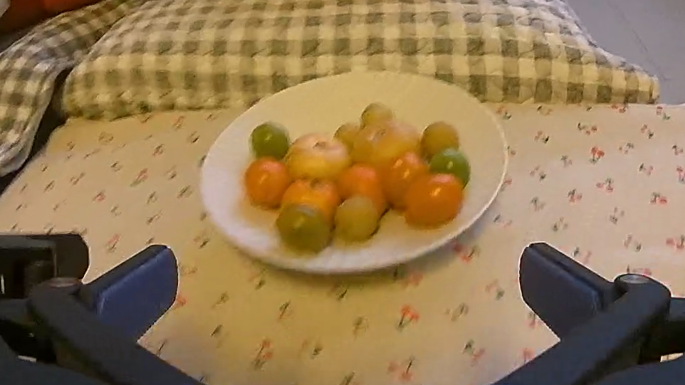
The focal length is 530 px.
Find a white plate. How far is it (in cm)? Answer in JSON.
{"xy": [318, 106], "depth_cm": 44.0}
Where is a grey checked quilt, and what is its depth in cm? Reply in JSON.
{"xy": [500, 32], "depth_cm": 47.1}
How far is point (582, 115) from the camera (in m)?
0.43
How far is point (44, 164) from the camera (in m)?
0.48
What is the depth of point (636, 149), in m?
0.40
